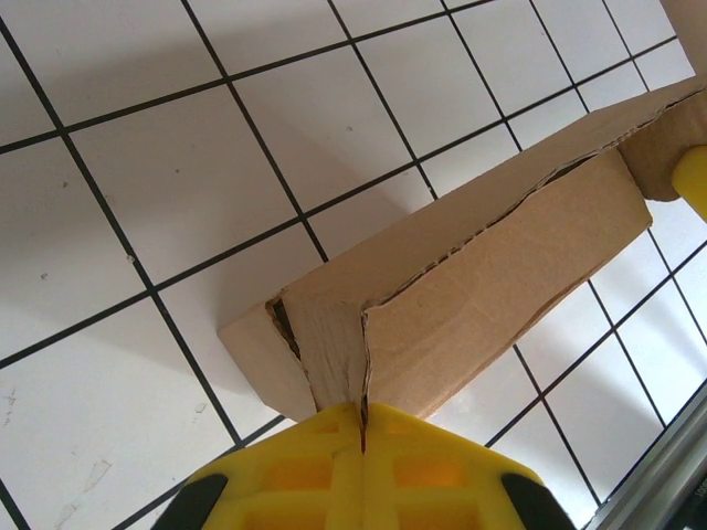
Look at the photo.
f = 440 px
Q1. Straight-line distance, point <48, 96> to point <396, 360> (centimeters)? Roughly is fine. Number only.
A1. 25

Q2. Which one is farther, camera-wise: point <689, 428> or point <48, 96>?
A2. point <689, 428>

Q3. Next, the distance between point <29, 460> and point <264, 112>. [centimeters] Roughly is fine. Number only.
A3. 23

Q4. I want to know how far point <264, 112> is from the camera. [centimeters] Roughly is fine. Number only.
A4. 28

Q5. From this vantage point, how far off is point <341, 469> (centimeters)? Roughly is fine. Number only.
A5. 7

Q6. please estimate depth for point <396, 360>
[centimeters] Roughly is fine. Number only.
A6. 12

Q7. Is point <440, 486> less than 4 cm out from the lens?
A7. no

